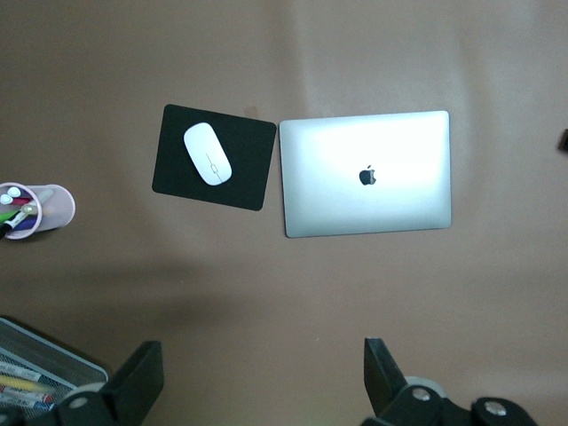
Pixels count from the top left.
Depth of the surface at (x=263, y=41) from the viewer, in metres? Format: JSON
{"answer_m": 0.607}
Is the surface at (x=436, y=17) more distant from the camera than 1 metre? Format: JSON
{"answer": false}
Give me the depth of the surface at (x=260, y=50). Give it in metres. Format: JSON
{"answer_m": 0.609}
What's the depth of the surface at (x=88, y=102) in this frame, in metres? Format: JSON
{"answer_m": 0.621}
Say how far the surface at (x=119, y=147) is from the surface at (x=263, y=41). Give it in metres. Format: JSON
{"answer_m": 0.324}
